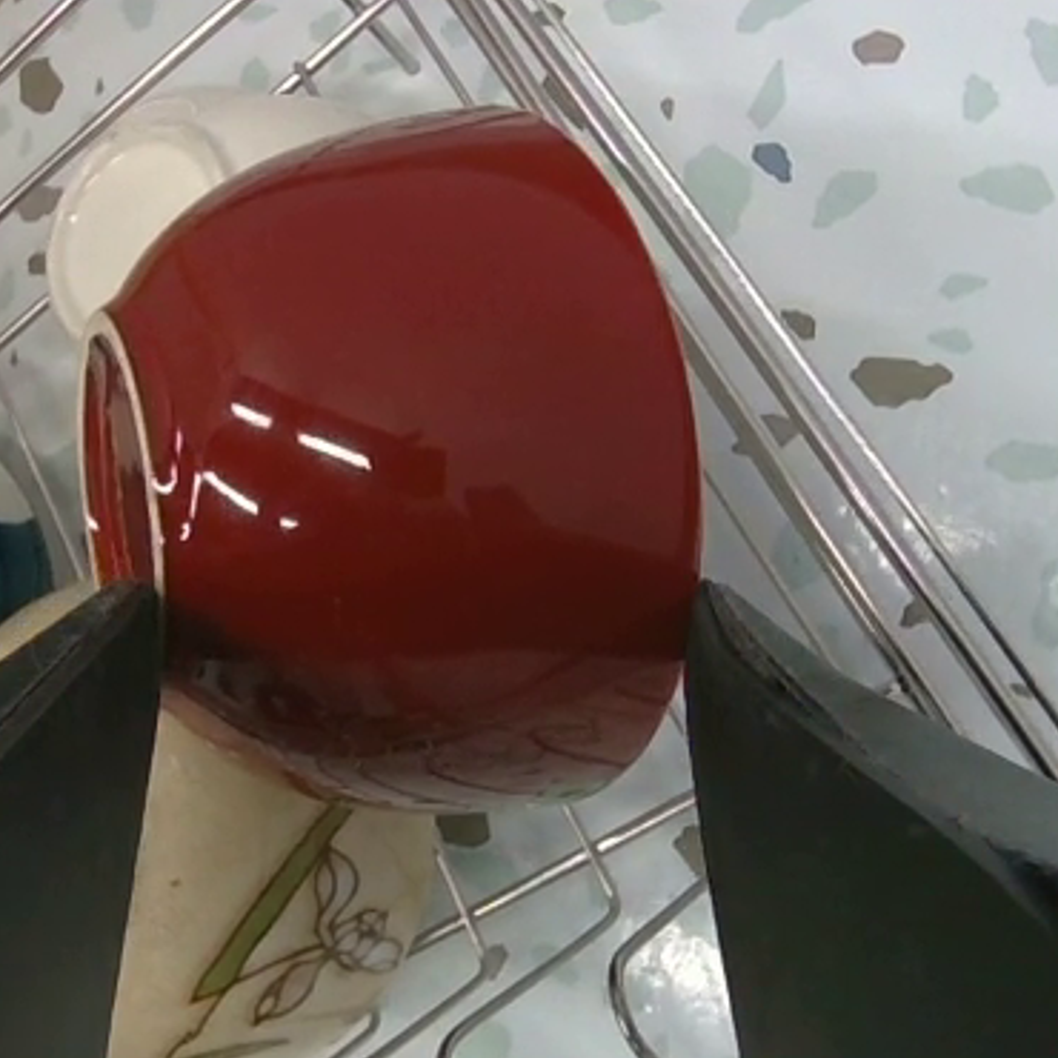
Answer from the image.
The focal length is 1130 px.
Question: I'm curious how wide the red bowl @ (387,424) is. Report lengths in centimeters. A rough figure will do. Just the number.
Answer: 9

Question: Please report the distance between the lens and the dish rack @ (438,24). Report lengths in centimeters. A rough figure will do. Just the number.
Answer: 29

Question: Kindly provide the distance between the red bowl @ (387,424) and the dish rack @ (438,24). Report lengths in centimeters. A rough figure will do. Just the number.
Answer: 19

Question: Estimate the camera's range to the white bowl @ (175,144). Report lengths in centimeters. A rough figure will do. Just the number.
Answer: 24

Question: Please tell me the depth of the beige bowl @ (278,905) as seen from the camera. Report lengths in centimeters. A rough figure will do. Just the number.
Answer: 20

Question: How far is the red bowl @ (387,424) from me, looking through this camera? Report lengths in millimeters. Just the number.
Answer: 136

